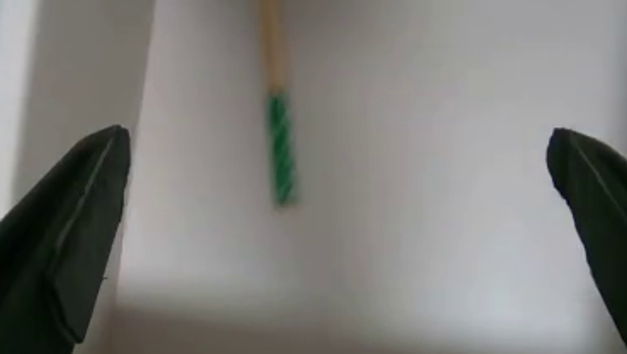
The range from the camera to the point at <133, 72> is 33.7 centimetres.
The point at <325, 213> lies at roughly 36.4 centimetres from the camera.
Measured in 3D, the distance from the point at <524, 137> to the point at <7, 45> is 30.3 centimetres.
